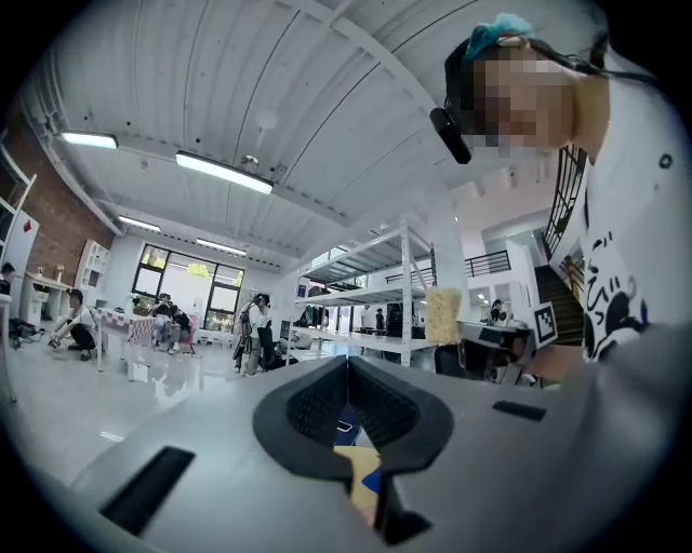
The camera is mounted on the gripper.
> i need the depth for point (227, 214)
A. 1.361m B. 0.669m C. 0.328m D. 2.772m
D. 2.772m
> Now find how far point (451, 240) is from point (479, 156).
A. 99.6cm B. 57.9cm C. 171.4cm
A. 99.6cm
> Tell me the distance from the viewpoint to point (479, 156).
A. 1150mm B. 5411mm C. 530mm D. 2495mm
A. 1150mm
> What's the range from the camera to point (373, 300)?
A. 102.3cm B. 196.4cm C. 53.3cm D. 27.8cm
B. 196.4cm
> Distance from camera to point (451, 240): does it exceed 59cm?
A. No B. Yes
B. Yes
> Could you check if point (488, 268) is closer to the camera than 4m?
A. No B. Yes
A. No
